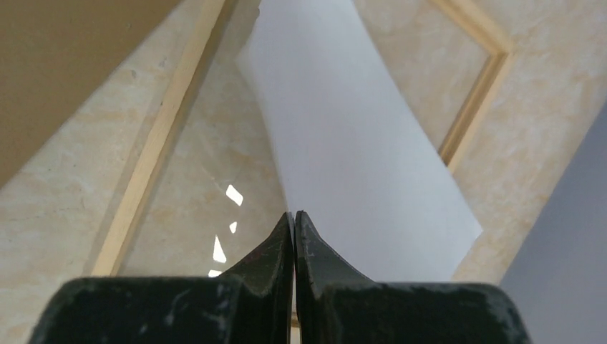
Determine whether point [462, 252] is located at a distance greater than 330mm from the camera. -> Yes
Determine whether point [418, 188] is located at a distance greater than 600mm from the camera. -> No
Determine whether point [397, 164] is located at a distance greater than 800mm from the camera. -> No
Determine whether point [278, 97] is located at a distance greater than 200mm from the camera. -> Yes
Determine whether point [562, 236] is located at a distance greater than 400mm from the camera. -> Yes
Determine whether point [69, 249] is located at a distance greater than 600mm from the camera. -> No
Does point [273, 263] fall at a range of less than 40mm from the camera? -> No
